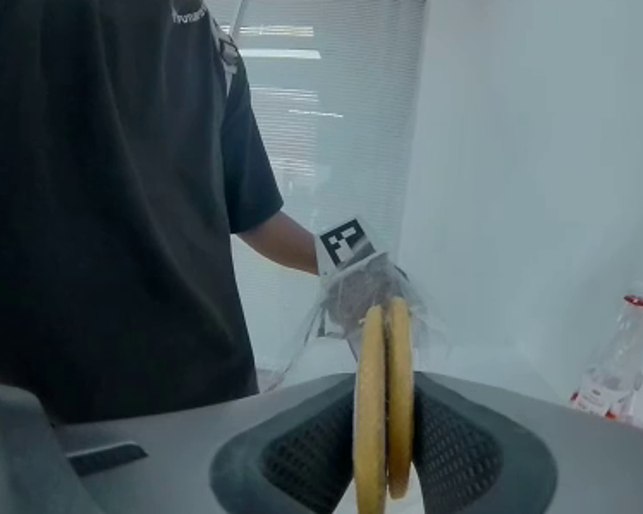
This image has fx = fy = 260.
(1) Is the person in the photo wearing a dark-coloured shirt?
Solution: Yes, it is dark.
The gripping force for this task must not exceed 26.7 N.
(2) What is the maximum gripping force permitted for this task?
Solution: The maximum permitted gripping force is 26.7 N.
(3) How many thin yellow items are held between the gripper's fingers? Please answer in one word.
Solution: Two
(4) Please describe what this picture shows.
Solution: A gripper holds thin yellow items upright between its dark fingers, while a person in a dark shirt stands behind it near some transparent plastic and a black-and-white square marker.
(5) Does the bag at <358, 298> sit beyond the 40 cm mark from the camera? (yes/no)
Solution: No
